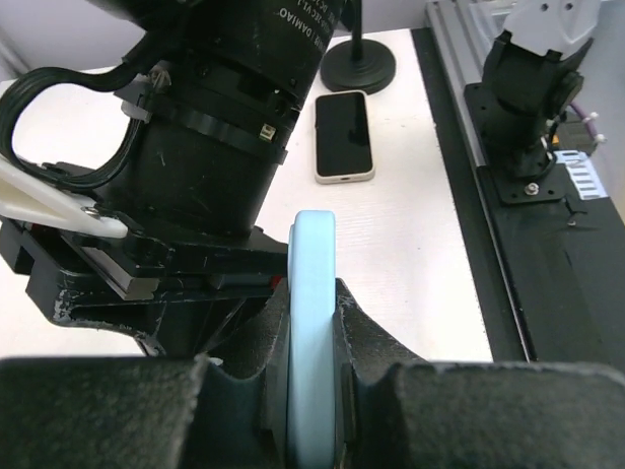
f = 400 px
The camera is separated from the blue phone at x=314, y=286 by 11.0 cm.
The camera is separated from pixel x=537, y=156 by 45.7 cm.
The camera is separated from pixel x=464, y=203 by 45.7 cm.
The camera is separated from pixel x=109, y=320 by 12.7 cm.
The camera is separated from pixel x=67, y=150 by 58.2 cm.
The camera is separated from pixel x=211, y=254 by 13.2 cm.
